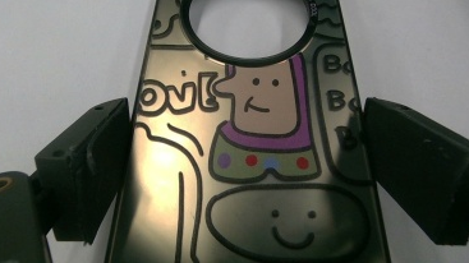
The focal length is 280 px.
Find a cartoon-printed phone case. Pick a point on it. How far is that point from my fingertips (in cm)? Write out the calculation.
Where the fingertips would meet: pixel (240, 114), depth ≈ 11.2 cm
Cartoon-printed phone case: pixel (248, 189), depth ≈ 7.5 cm
Ahead = object depth − fingertip depth = 7.5 − 11.2 = -3.7 cm
Right of the fingertips ≈ -0.1 cm
Down from the fingertips ≈ 2.0 cm
Straight-line distance = √(ahead² + right² + down²) = √((-3.7)² + (-0.1)² + 2.0²) = 4.2 cm
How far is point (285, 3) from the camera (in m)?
0.133
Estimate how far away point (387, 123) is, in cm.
7.7
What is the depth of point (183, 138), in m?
0.082
